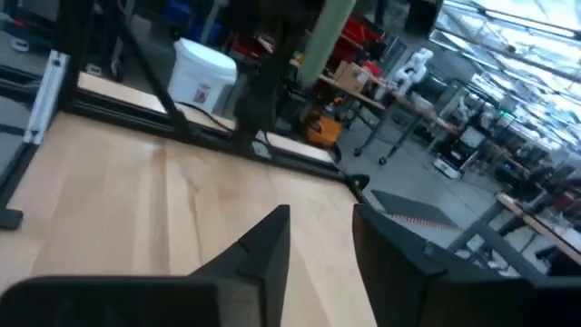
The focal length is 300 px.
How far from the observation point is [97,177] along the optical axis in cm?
44.7

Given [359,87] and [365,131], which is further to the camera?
[365,131]

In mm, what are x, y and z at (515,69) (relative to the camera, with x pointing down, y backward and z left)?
(-1611, -4966, -3785)

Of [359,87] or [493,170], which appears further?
[493,170]

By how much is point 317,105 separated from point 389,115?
101.1cm

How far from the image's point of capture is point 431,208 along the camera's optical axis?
377.7cm

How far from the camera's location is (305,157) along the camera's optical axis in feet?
2.875

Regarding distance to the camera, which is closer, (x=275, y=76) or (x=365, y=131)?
(x=275, y=76)

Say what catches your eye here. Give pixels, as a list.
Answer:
- green handle [329,26]

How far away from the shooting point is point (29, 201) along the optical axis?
0.366 m

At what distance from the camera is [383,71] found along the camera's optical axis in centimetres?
429.0

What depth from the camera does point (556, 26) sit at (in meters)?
4.594

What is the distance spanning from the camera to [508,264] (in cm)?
230.2

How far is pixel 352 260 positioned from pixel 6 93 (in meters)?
0.688

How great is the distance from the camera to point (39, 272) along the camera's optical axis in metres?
0.309

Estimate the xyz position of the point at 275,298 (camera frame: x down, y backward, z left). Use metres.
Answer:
(0.034, -0.074, 0.004)

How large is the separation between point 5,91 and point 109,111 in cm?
14.7

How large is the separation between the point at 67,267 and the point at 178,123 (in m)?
0.362
